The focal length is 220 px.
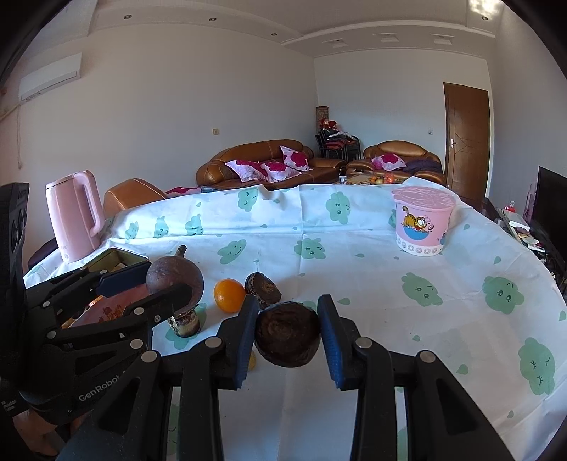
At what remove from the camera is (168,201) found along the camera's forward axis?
45.5cm

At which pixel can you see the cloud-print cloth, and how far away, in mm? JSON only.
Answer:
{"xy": [390, 301], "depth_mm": 213}

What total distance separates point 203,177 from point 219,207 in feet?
7.185

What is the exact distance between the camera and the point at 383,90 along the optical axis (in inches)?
116.00

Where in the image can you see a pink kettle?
(74,216)

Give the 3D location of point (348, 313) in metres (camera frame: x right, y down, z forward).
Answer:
(0.064, 0.070, 0.208)

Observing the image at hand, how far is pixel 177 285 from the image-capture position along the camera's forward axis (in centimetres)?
13.5

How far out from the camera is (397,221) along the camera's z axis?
306 millimetres

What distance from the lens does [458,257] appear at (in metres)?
0.249

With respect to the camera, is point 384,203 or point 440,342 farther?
point 384,203

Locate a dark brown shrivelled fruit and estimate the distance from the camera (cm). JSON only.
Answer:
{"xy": [288, 335], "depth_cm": 10.4}

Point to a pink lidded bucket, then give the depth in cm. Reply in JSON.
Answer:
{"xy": [424, 222], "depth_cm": 25.4}

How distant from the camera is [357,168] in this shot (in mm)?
3031

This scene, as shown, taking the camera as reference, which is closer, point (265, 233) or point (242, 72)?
point (265, 233)

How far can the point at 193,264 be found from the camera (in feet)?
0.539

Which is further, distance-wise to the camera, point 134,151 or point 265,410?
point 134,151

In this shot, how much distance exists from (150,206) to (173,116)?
2267 mm

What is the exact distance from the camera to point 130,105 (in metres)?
1.507

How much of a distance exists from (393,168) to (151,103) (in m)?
3.247

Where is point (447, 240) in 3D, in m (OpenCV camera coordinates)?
(0.260, -0.007, 0.281)

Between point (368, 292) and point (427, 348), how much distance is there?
0.096 m
